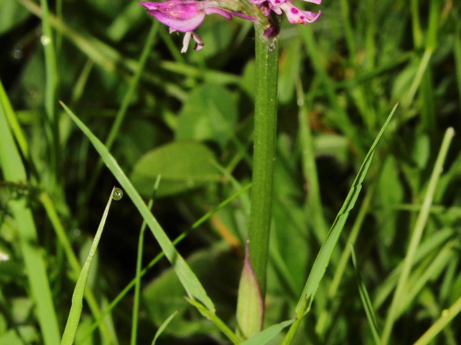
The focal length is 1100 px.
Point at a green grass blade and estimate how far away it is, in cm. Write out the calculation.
Pixel: (149, 218)
Endpoints: (62, 103), (212, 310)
Size in the image = sqrt((212 - 62)^2 + (310 - 103)^2) = 256 px
Real size: about 4.0 cm
Distance from the camera = focal length * real size / size in the image = 1100 * 4.0 / 256 = 17.2 cm
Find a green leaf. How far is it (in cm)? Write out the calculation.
Pixel: (175, 169)
Endpoints: (131, 177), (215, 161)
Size in the image = sqrt((215 - 131)^2 + (177 - 161)^2) = 86 px
Real size: about 1.7 cm
Distance from the camera = focal length * real size / size in the image = 1100 * 1.7 / 86 = 21.7 cm
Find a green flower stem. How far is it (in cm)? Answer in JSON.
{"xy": [258, 211], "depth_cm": 17.3}
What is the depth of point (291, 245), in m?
0.215
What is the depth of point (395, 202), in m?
0.223
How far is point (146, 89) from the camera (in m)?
0.254
